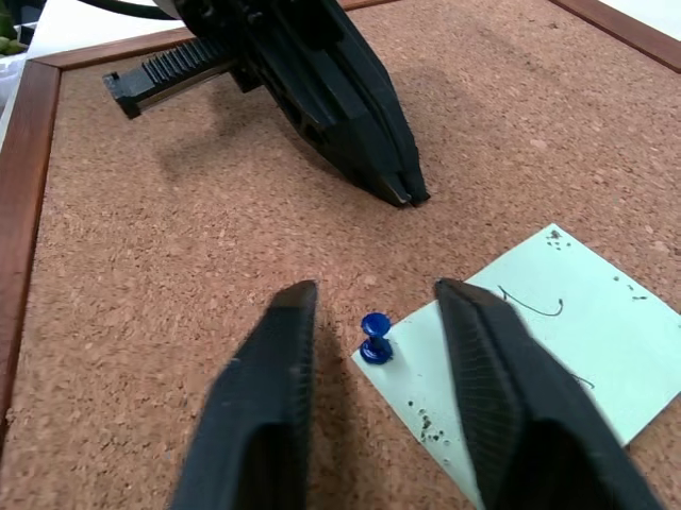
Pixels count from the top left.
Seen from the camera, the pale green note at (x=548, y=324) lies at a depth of 10.7 cm.
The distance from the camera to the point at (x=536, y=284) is 11.5 cm.
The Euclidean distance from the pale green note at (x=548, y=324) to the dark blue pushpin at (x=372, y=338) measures 4.6 cm.
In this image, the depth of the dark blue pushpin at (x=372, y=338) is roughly 10.1 cm.
